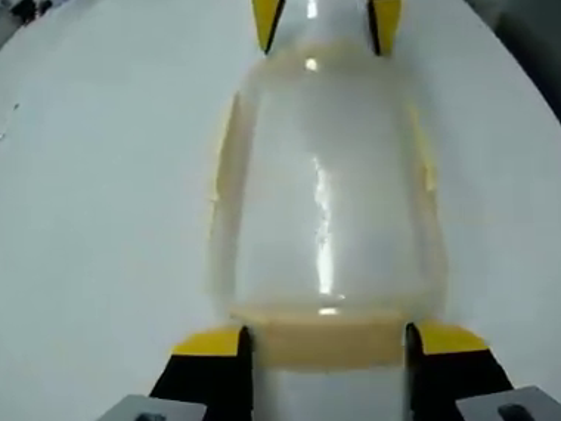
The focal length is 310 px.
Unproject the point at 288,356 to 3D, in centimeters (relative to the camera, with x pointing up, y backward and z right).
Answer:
(-6.5, -12.8, 0.2)

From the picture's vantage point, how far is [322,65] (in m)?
0.216

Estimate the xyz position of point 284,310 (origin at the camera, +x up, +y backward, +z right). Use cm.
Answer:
(-4.6, -13.8, 0.1)

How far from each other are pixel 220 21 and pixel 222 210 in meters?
0.226

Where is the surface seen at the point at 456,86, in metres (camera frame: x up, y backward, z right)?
(0.089, -0.187, 0.126)

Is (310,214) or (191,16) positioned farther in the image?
(191,16)

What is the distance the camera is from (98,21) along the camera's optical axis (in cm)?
38.5

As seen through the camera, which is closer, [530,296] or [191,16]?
[530,296]

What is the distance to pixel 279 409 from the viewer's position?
11.7cm

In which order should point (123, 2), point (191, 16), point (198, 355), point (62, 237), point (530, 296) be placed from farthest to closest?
1. point (123, 2)
2. point (191, 16)
3. point (62, 237)
4. point (530, 296)
5. point (198, 355)

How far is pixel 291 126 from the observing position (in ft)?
0.624

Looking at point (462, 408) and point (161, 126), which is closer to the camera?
point (462, 408)

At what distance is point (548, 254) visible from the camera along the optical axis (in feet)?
0.397

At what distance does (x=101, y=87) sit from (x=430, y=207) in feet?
1.014

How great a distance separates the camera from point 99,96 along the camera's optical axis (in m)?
0.254

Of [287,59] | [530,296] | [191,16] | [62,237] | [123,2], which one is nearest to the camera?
[530,296]

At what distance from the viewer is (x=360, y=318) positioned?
13.1cm

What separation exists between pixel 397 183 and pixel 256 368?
11.7 cm

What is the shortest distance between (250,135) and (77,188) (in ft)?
0.458

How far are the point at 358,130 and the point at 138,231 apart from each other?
0.145m

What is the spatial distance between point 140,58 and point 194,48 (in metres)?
0.064

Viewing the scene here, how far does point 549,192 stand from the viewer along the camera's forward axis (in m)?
0.137

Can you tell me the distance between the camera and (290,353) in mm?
129
